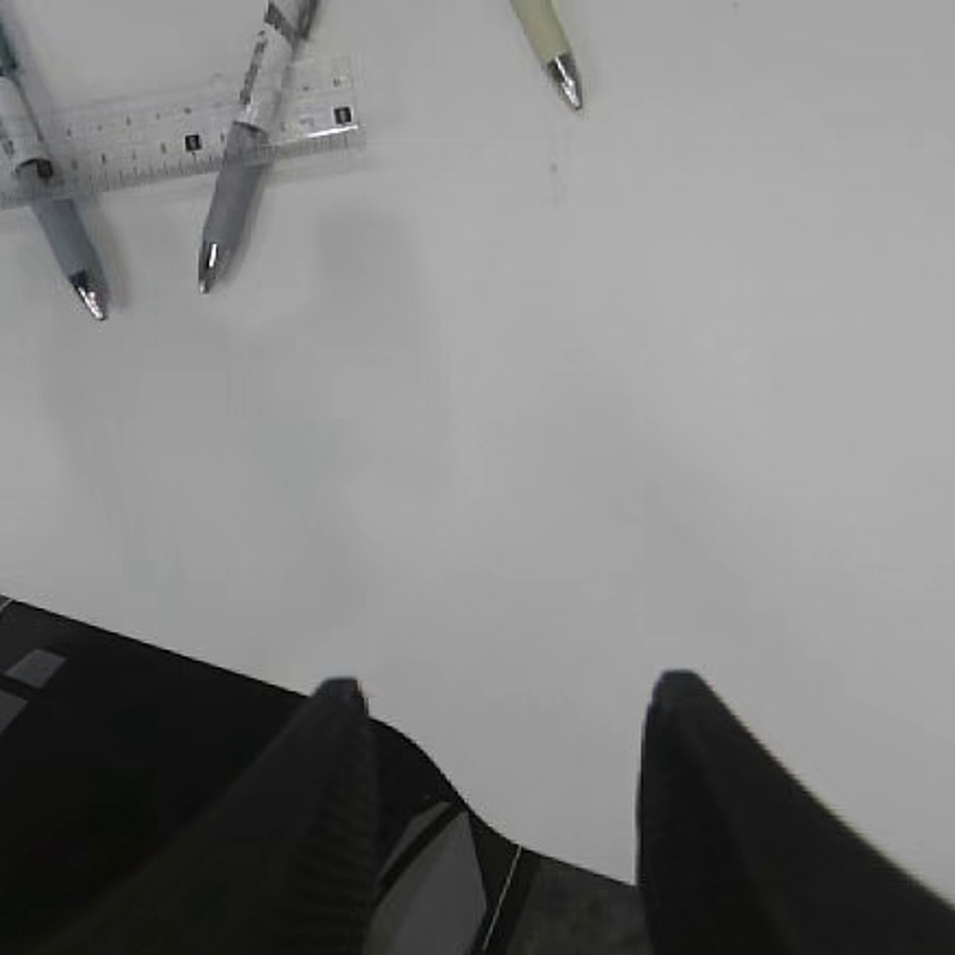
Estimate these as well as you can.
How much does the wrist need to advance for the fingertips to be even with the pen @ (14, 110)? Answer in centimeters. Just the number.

27.7

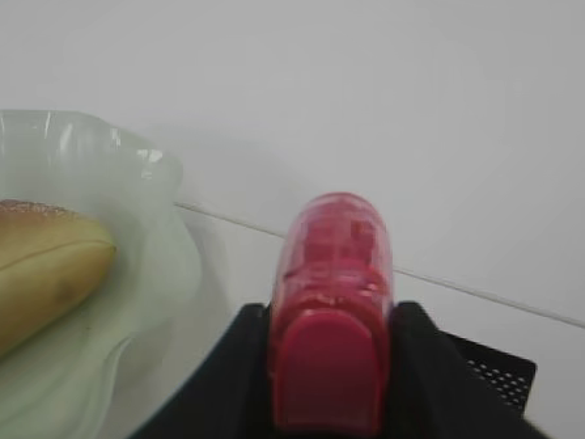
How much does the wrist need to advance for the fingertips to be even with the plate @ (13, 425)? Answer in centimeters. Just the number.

11.1

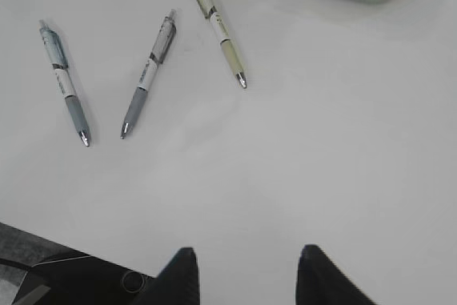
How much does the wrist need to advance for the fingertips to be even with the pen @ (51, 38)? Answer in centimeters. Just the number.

34.4

